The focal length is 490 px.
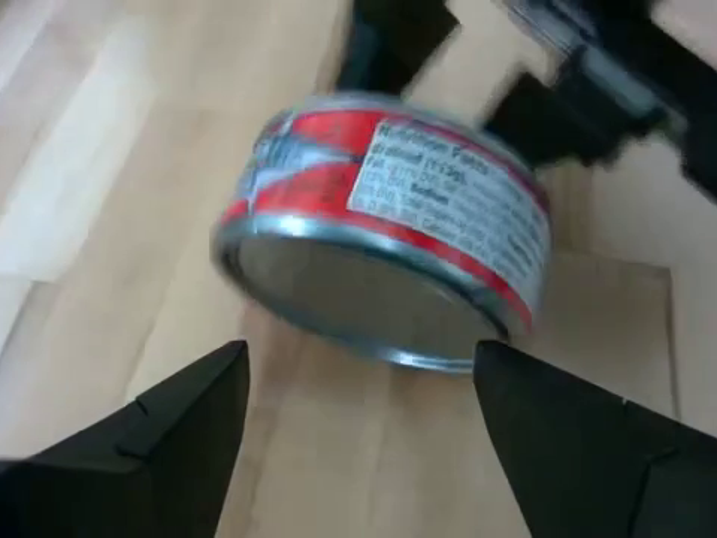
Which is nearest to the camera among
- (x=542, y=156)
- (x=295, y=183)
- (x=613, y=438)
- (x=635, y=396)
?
(x=613, y=438)

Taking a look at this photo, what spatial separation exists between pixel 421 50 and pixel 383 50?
0.020 m

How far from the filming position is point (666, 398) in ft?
0.509

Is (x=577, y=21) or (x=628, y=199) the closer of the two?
(x=577, y=21)

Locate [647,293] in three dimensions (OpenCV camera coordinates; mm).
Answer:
(97, 8, 171)

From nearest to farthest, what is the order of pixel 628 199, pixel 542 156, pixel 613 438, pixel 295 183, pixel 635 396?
pixel 613 438 → pixel 295 183 → pixel 542 156 → pixel 635 396 → pixel 628 199

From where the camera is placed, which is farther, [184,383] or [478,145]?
[478,145]

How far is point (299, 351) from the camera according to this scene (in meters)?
0.166

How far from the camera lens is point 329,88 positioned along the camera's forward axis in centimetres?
22.1

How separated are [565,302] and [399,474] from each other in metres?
0.081

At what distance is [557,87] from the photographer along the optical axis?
0.371ft

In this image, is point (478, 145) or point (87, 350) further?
point (87, 350)

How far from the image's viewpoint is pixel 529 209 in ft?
0.364

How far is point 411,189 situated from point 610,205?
0.120m

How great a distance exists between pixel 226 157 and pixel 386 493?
146mm

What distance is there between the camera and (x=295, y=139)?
0.356ft

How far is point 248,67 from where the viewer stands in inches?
9.05

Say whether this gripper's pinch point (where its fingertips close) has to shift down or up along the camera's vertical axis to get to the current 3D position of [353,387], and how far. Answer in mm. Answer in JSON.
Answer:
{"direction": "down", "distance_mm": 19}

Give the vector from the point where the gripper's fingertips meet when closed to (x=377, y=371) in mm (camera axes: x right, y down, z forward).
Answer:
(4, 14, 52)

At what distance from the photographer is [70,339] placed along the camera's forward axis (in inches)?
6.74

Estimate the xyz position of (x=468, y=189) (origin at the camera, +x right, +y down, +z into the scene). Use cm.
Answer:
(2.2, -1.6, 10.2)

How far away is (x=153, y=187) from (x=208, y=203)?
28 mm

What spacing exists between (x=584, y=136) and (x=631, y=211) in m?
0.085

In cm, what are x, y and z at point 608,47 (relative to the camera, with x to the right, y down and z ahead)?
(5.5, -4.9, 11.1)

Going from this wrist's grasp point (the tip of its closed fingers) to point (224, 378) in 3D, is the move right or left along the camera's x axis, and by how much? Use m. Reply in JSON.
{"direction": "left", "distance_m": 0.025}

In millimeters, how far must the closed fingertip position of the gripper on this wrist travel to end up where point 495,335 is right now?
33

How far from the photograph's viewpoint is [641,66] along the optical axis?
10.9cm
